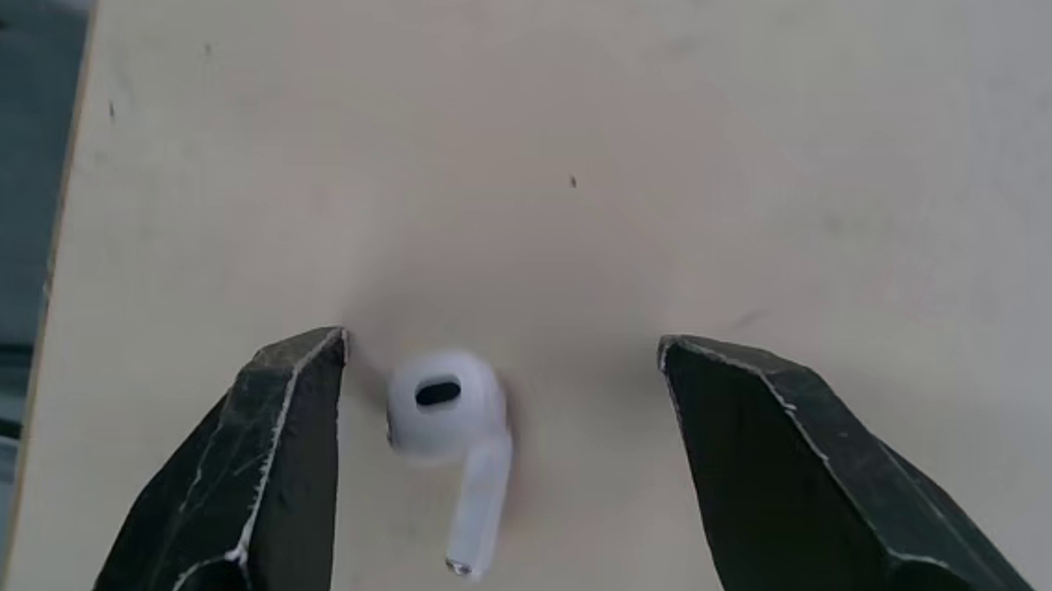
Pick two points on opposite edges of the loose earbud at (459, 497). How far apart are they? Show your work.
True size: about 3.1 cm
Endpoints: (437, 351), (472, 579)
Size in the image = sqrt((472 - 437)^2 + (579 - 351)^2) = 231 px
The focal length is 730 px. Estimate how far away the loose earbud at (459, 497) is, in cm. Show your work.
Depth = focal length * true size / size in the image = 730 * 3.1 / 231 = 9.8 cm
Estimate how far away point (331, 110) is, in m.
0.105
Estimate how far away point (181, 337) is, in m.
0.106
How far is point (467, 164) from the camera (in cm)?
10.4
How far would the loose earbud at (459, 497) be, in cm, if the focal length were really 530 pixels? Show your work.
Depth = focal length * true size / size in the image = 530 * 3.1 / 231 = 7.1 cm
